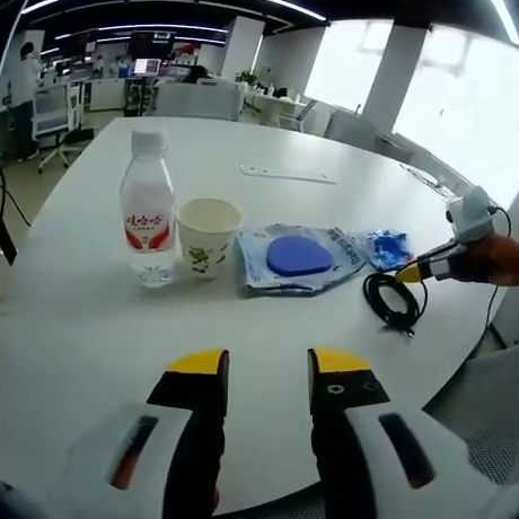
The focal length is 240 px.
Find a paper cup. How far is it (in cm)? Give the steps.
Pixel: (208, 222)
Edges: (189, 266), (216, 199)
Size in the image = sqrt((216 - 189)^2 + (266 - 199)^2) = 72 px
True size ≈ 8.6 cm
Depth = focal length * true size / size in the image = 240 * 8.6 / 72 = 28.7 cm
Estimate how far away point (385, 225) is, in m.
0.550
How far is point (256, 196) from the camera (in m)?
0.477
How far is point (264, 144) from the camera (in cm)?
79.2
